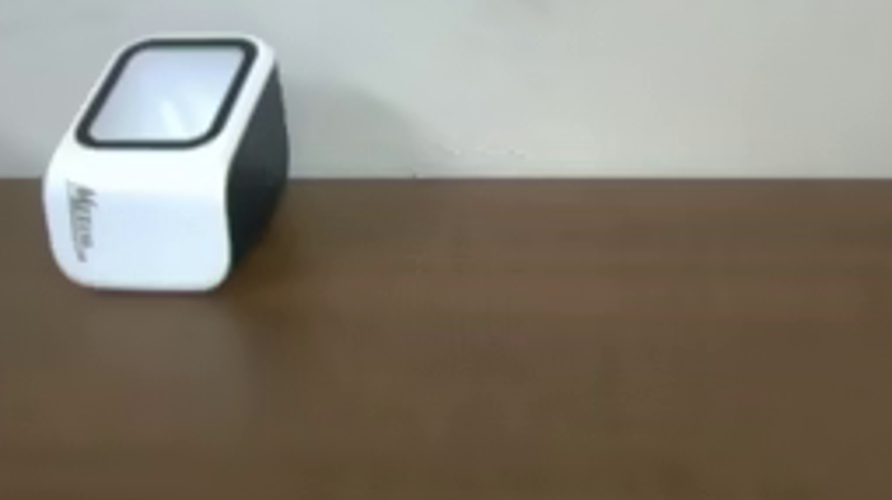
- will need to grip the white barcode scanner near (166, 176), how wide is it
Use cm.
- Around 11.7 centimetres, I'd say.
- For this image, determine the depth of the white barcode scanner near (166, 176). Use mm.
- The white barcode scanner near (166, 176) sits about 509 millimetres away.
